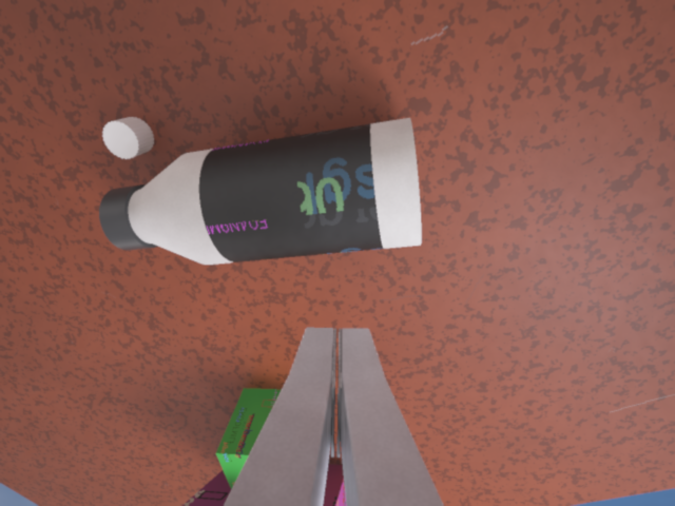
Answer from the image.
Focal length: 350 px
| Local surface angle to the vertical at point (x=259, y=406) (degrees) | 0 |
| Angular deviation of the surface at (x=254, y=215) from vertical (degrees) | 82 |
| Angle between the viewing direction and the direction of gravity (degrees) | 30 |
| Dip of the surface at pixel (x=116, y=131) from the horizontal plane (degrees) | 0 |
